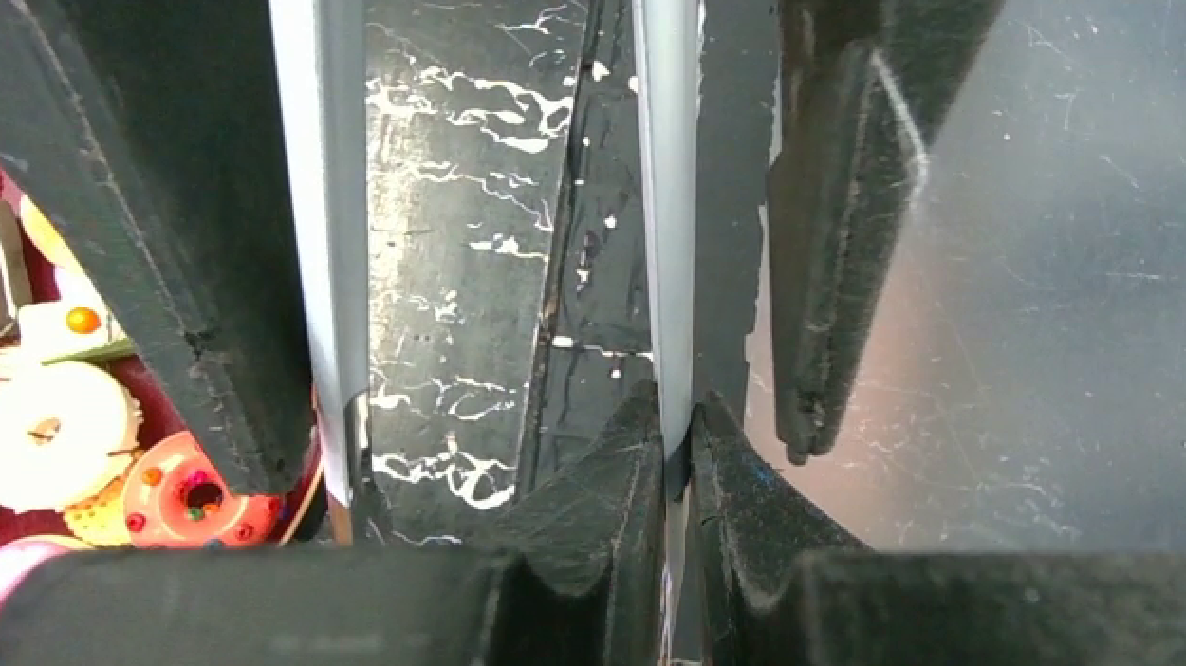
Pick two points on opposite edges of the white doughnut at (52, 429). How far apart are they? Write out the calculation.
True size ≈ 6.8 cm
Opposite edges: (50, 365), (57, 509)
Size in the image = √((57 − 50)² + (509 − 365)²) = 144 px
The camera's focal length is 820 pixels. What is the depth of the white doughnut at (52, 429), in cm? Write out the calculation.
Depth = focal length × true size ÷ size in the image = 820 × 6.8 ÷ 144 = 38.7 cm
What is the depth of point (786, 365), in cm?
10.0
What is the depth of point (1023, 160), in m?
0.559
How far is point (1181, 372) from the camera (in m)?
0.558
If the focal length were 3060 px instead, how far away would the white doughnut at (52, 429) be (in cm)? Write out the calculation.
Depth = focal length × true size ÷ size in the image = 3060 × 6.8 ÷ 144 = 144.5 cm
